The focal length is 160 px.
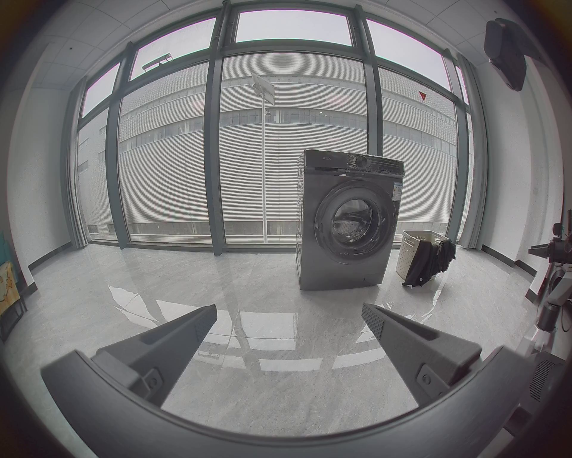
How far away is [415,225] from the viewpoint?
4.929ft

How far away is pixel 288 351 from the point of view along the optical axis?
0.56 metres

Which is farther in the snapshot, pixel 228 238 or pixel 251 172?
pixel 228 238

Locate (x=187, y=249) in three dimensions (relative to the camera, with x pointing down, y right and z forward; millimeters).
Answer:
(216, -1043, 1480)

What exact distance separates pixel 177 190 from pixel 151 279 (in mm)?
887

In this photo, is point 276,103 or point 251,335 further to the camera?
point 276,103

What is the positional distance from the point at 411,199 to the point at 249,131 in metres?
1.79

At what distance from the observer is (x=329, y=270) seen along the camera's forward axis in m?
0.88

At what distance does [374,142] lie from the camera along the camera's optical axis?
113.4cm

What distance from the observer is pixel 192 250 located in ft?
4.86

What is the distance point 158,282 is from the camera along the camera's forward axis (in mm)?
942

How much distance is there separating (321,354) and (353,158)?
921 mm

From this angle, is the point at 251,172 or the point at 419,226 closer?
the point at 251,172

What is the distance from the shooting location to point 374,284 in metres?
0.94

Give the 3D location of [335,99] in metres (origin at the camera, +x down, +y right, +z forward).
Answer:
(-1.179, 0.456, 1.109)

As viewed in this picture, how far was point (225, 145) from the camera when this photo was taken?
49.12 inches

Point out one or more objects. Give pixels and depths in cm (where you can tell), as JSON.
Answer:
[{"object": "floor-to-ceiling window wall", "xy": [172, 148]}, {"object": "street lamp", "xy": [262, 89], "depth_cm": 107.4}]

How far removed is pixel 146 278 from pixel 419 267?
204.1cm
